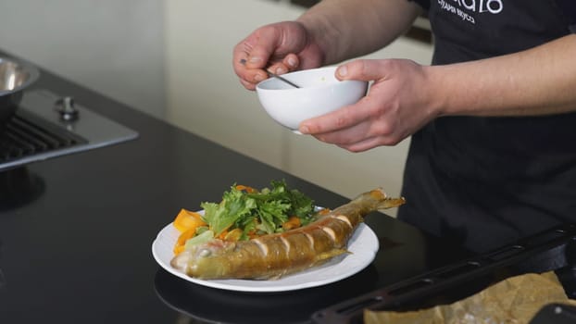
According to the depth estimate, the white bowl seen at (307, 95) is 1.6 m from the camera.
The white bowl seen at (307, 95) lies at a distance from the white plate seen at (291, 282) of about 0.2 m.
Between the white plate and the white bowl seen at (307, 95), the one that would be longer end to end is the white plate.
